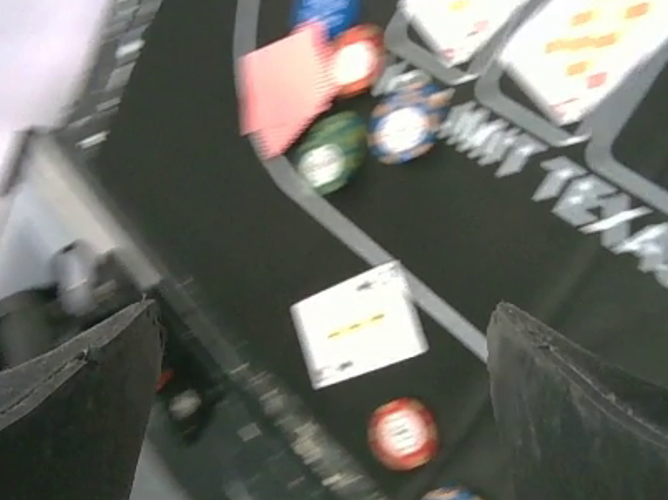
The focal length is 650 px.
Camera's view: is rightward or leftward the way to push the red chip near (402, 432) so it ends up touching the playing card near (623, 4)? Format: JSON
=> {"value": "rightward"}
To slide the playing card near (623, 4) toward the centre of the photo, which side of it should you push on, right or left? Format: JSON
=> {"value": "right"}
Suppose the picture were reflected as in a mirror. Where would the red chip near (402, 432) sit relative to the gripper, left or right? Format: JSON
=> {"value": "left"}
